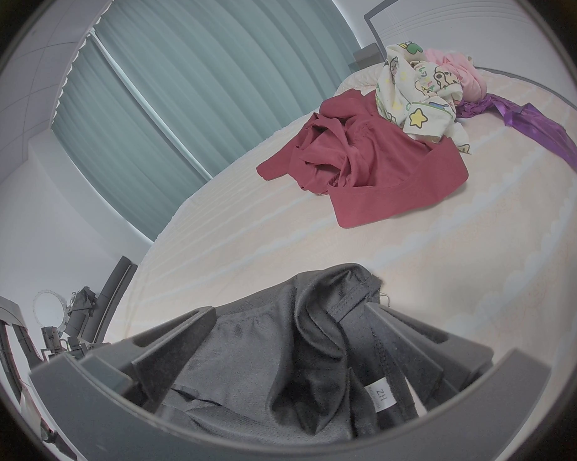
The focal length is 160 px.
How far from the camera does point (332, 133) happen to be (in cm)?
21.5

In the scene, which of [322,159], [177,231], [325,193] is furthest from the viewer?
[177,231]

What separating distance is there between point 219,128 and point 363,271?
1599mm

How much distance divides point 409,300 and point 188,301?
0.31m

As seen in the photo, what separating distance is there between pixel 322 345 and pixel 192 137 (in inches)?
68.84

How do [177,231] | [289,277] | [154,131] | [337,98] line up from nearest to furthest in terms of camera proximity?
1. [289,277]
2. [337,98]
3. [177,231]
4. [154,131]

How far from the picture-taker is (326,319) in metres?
0.11

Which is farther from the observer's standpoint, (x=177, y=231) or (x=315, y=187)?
(x=177, y=231)

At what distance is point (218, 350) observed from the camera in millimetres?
132

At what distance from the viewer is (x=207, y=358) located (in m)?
0.13

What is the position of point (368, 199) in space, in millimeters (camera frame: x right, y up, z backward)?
(72, 27, -137)

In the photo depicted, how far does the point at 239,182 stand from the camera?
57.2 cm

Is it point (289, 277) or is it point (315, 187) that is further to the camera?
point (315, 187)

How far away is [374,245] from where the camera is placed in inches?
5.57

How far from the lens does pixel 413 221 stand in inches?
5.16

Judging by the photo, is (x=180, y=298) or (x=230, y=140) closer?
(x=180, y=298)

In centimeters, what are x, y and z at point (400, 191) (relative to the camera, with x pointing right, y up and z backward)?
(9.4, 3.2, -11.8)

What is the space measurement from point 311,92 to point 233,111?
677 millimetres

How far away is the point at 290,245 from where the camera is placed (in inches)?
8.01

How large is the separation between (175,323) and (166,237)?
95.8 centimetres

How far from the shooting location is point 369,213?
0.15 m

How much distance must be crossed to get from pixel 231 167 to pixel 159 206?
145.3 centimetres

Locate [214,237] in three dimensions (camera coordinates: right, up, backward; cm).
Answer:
(-17.5, -1.7, -36.1)
